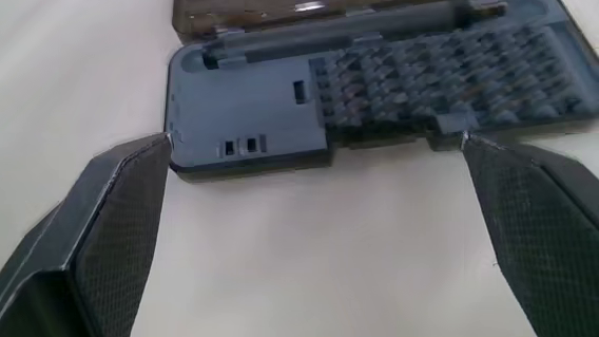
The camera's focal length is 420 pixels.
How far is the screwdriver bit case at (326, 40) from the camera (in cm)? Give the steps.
Real size: about 20.9 cm
Edges: (170, 62), (565, 8)
Size in the image = sqrt((565 - 170)^2 + (62 - 8)^2) = 399 px
Depth = focal length * real size / size in the image = 420 * 20.9 / 399 = 22.0 cm
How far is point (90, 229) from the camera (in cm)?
6.0
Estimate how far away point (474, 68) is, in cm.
20.2
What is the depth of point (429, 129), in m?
0.19
